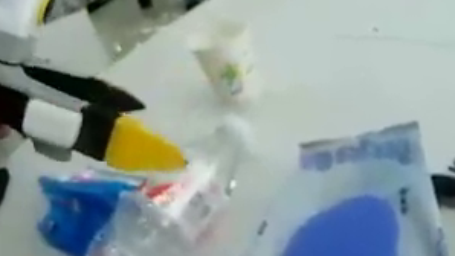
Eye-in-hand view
What's the minimum gripper opening that fits around the small cup at pixel column 223, row 49?
1. 1 centimetre
2. 4 centimetres
3. 2 centimetres
4. 6 centimetres
4
